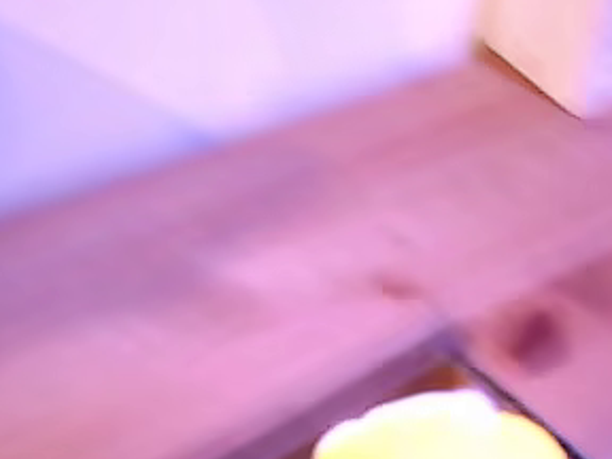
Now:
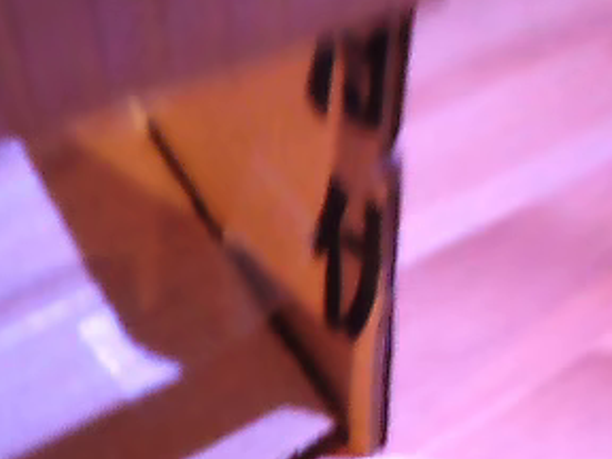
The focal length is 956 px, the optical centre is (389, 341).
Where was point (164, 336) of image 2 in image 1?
out of view
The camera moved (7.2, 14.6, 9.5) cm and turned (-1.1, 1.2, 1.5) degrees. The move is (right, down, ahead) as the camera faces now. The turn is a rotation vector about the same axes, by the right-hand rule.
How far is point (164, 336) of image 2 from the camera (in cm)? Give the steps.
In image 1: out of view, so can't triangulate
Depth by eye ≈ 18.5 cm
